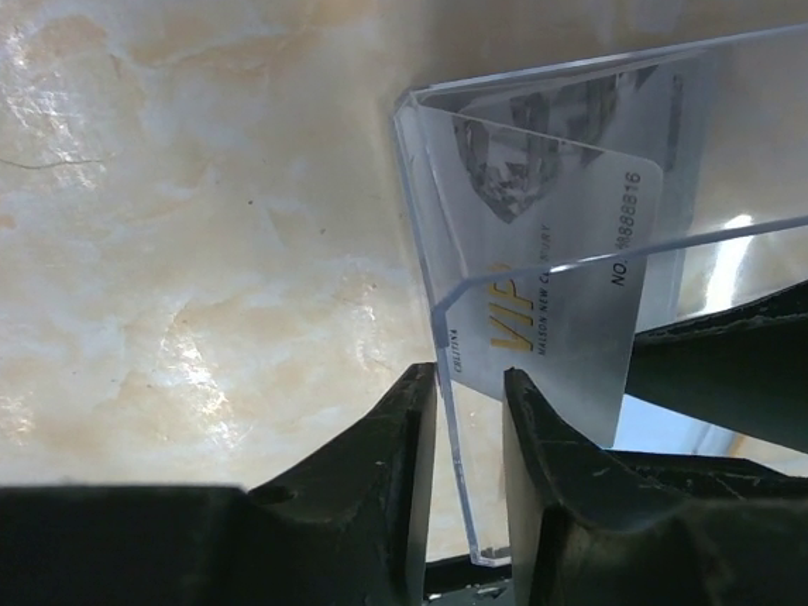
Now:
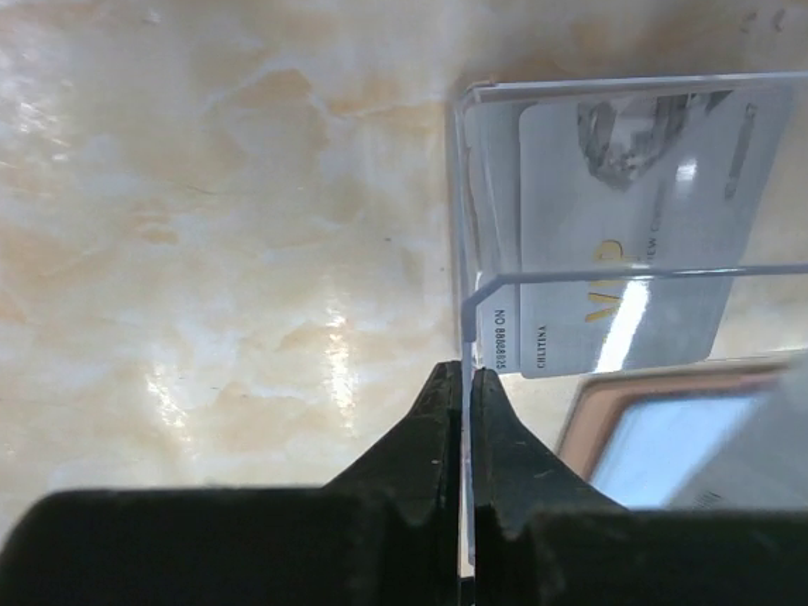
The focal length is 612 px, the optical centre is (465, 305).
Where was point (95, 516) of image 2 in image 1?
on the gripper
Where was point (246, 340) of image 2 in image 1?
[129, 326]
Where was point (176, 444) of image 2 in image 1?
[94, 442]
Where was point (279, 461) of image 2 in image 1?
[210, 452]
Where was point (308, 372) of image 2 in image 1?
[209, 356]
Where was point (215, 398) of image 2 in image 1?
[118, 391]
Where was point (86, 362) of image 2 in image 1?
out of view
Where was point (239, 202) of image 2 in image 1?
[69, 175]
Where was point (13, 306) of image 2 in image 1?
out of view
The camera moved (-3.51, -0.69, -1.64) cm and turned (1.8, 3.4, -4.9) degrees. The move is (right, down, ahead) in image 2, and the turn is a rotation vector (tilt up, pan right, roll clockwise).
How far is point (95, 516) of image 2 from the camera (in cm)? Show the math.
Match in image 1: it moves with the camera, so can't triangulate
Estimated depth ~ 3.2 cm
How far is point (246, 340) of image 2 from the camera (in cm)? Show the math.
Match in image 1: (129, 326)
Lens distortion: small
With the camera's turn undone = (129, 326) rotated by (-1.8, -3.4, 4.9) degrees = (78, 315)
Disparity in x = 78 - 246 = -168 px
Pixels from centre = 78 - 465 = -387 px
Depth = (focal length * move right - pixels from centre * move ahead) / disparity = (612 * (-3.51) - (-387) * (-1.64)) / (-168) = (-2148.12 - 634.68) / (-168) = -2782.8 / (-168) = 16.6 cm
